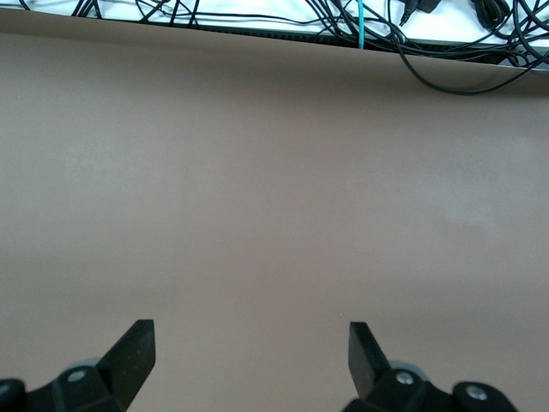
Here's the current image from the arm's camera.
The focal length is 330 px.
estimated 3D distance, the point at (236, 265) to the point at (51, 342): 13.6 inches
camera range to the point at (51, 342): 22.4 inches
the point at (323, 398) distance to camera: 22.7 inches
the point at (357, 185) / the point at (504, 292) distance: 12.9 inches
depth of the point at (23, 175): 22.6 inches
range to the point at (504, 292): 23.1 inches
